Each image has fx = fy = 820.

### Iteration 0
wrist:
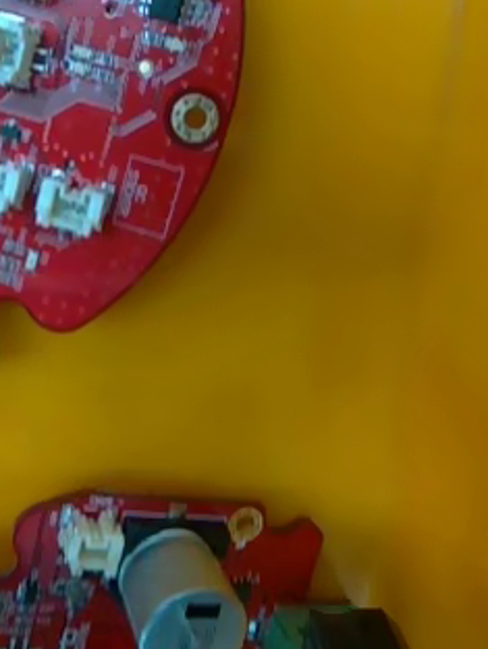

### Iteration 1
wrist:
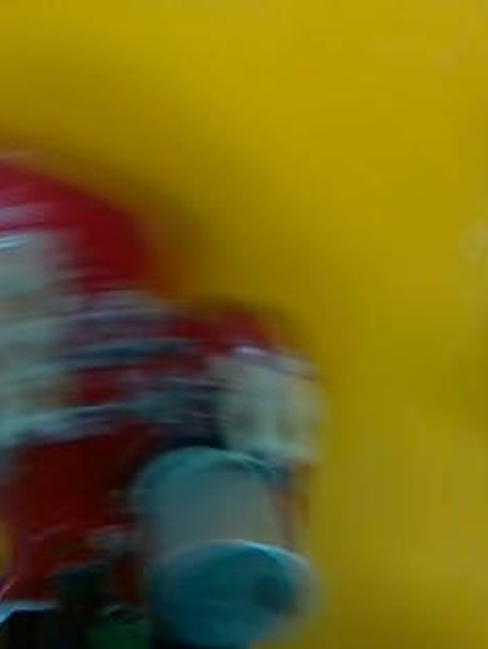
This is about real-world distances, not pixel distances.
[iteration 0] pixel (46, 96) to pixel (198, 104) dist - 1.9 centimeters.
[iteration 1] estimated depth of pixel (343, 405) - 10.8 centimeters.
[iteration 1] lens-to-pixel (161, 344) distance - 9.2 centimeters.
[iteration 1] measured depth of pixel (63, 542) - 9.9 centimeters.
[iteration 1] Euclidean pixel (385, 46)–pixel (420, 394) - 4.4 centimeters.
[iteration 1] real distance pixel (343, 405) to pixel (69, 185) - 4.5 centimeters.
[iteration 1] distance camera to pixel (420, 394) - 11.0 centimeters.
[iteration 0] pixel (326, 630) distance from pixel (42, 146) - 7.0 centimeters.
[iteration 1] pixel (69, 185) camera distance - 8.9 centimeters.
